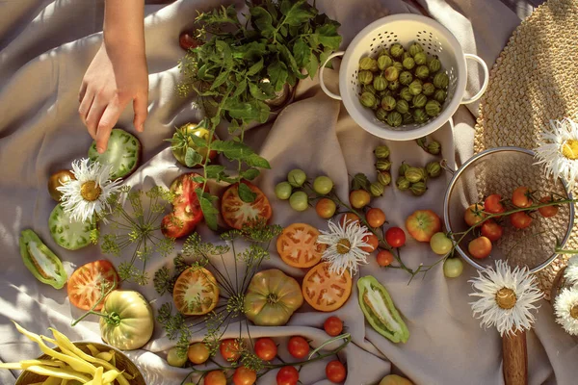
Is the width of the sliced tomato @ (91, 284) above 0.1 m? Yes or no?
No

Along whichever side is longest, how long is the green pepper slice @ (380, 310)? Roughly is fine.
0.1 m

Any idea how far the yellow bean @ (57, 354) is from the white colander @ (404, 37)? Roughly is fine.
0.7 m

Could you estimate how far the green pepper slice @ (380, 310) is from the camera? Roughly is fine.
1.3 m

